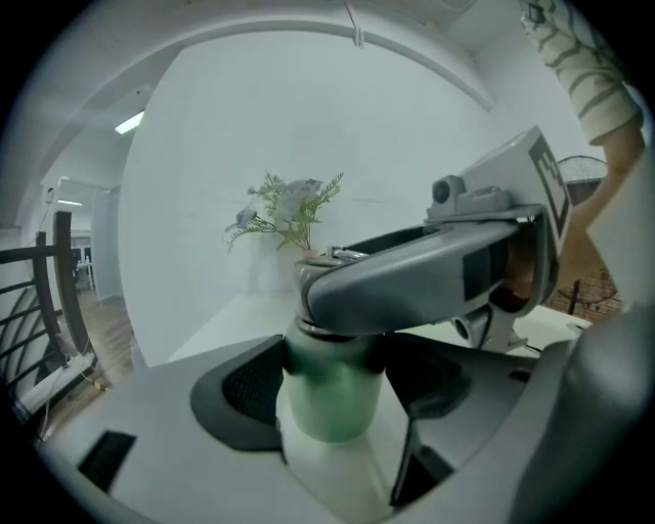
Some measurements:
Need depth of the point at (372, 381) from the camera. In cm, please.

~9.5 centimetres.

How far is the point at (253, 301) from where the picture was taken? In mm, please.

~381 millimetres.

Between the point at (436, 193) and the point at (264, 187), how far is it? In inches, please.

~13.7 inches.

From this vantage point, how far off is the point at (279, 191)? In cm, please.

~32.9 centimetres.

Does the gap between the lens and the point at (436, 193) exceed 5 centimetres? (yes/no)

Yes.

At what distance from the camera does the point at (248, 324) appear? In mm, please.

~267 millimetres.

